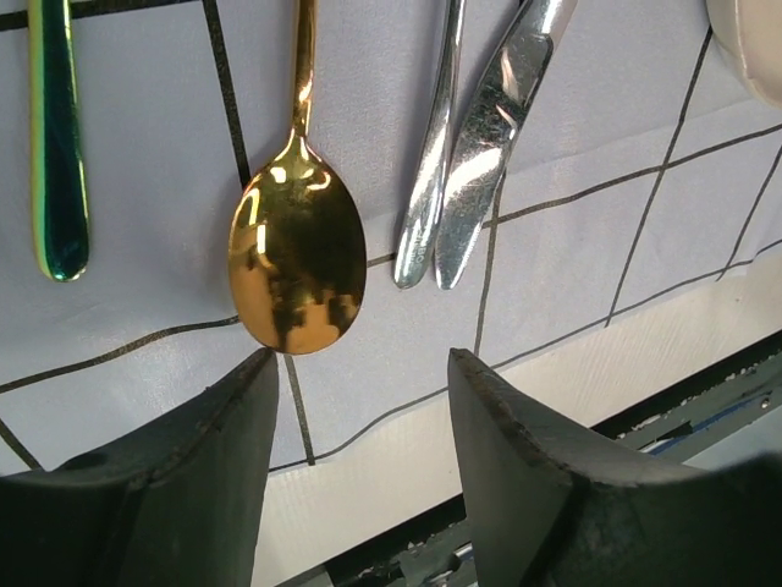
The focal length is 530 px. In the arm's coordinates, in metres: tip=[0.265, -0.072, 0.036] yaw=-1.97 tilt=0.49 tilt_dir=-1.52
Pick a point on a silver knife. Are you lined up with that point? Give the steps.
Silver knife: pixel (507, 88)
Spot straight below the gripper: (323, 300)
Error right in the picture ≈ 0.059 m
Error up in the picture ≈ 0.059 m
Picture right, in the arm's axes = (cos(yaw), sin(yaw)) = (cos(-1.97), sin(-1.97)) = (-0.389, -0.921)
Picture up, in the arm's axes = (-sin(yaw), cos(yaw)) = (0.921, -0.389)
Move = error right × picture right + error up × picture up = 0.059 × (-0.389, -0.921) + 0.059 × (0.921, -0.389) = (0.031, -0.077) m
Target = tip + move = (0.265, -0.072) + (0.031, -0.077) = (0.296, -0.149) m
Length of the move = √(0.031² + (-0.077)²) = 0.083 m
Lined up (within 0.02 m)? 0.083 ≥ 0.02, so no
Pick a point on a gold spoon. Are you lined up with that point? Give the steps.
Gold spoon: pixel (295, 235)
Spot straight below the gripper: (323, 300)
Error right in the picture ≈ -0.012 m
Error up in the picture ≈ 0.035 m
Picture right, in the arm's axes = (cos(yaw), sin(yaw)) = (cos(-1.97), sin(-1.97)) = (-0.389, -0.921)
Picture up, in the arm's axes = (-sin(yaw), cos(yaw)) = (0.921, -0.389)
Move = error right × picture right + error up × picture up = -0.012 × (-0.389, -0.921) + 0.035 × (0.921, -0.389) = (0.037, -0.003) m
Target = tip + move = (0.265, -0.072) + (0.037, -0.003) = (0.302, -0.075) m
Length of the move = √(0.037² + (-0.003)²) = 0.037 m
Lined up (within 0.02 m)? 0.037 ≥ 0.02, so no
